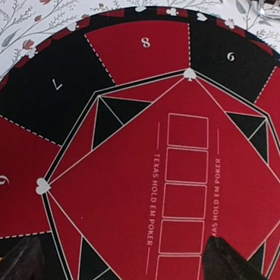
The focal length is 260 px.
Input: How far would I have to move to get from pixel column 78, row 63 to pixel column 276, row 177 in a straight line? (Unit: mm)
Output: about 265 mm
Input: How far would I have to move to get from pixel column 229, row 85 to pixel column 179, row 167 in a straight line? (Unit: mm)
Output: about 118 mm
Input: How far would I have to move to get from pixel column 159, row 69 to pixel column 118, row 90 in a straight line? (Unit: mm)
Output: about 54 mm
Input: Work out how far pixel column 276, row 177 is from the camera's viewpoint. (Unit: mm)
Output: about 277 mm
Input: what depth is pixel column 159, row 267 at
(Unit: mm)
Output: about 240 mm
